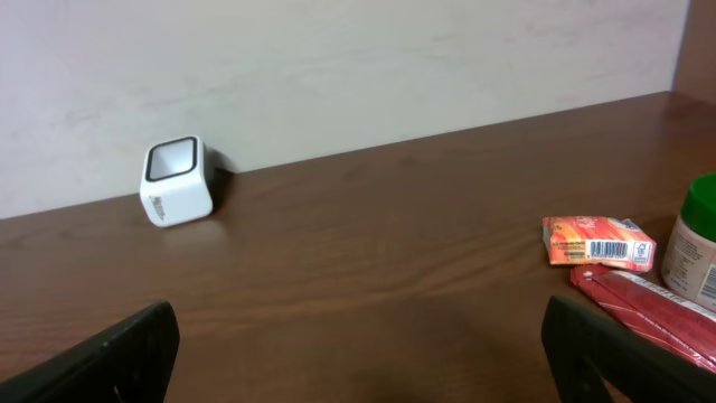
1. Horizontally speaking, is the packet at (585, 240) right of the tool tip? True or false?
True.
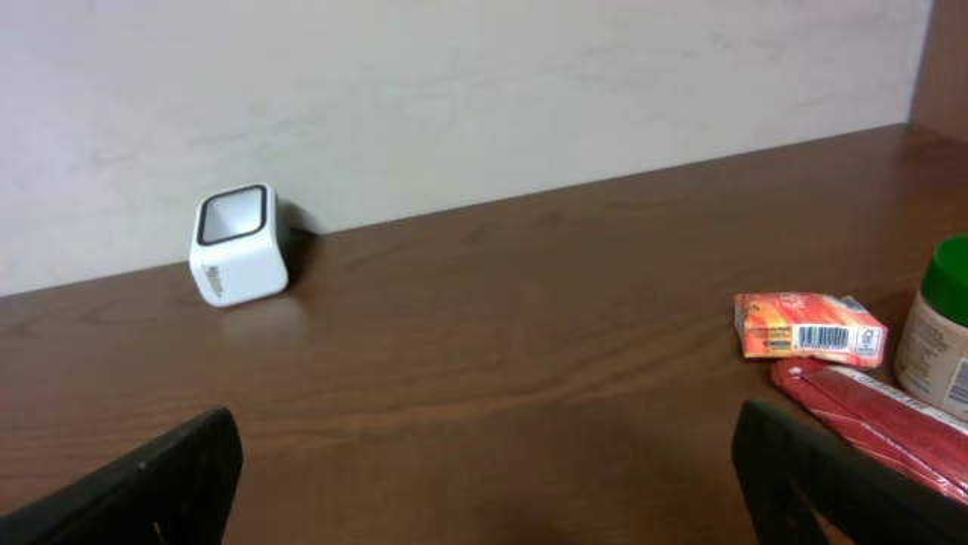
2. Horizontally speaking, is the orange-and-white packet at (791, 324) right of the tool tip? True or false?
True.
